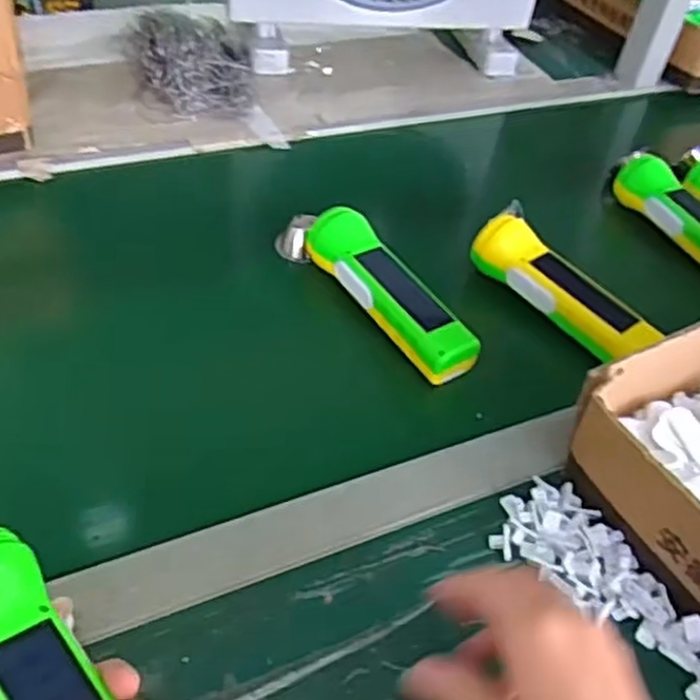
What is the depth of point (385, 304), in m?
0.55
